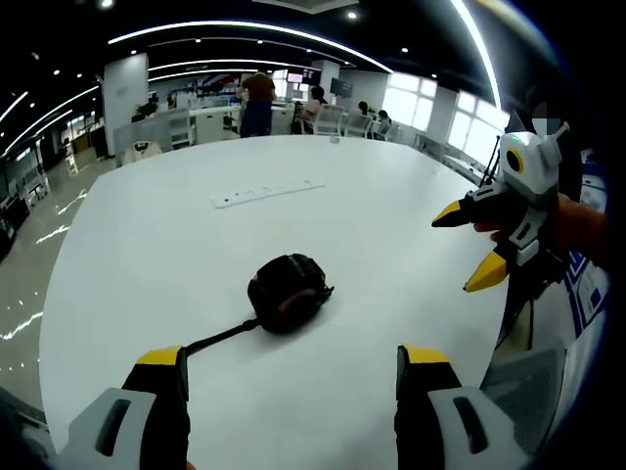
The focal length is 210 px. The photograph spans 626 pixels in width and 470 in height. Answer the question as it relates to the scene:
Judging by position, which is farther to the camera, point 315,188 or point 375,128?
point 375,128

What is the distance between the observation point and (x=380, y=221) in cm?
44.6

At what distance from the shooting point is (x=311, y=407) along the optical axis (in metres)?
0.170

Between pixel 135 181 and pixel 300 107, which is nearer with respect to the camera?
pixel 135 181

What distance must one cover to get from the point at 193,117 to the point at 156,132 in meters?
1.610

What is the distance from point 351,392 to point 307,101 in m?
3.890

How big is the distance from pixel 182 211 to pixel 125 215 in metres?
0.163

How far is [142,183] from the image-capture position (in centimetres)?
48.4

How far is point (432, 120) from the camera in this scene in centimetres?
348.3

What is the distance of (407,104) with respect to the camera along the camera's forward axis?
153.28 inches

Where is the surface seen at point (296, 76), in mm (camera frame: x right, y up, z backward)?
(-29, 2910, -2642)

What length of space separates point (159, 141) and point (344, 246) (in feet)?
4.802

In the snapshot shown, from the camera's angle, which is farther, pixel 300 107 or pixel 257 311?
pixel 300 107

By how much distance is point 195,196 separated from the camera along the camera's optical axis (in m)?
0.441

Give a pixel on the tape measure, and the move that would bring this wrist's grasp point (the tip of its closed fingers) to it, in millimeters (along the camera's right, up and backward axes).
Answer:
[287, 291], offset (-15, 18, -79)

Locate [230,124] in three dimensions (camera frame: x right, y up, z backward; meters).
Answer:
(-1.075, 1.944, -2.734)

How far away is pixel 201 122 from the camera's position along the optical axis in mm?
2274

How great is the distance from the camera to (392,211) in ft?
1.641
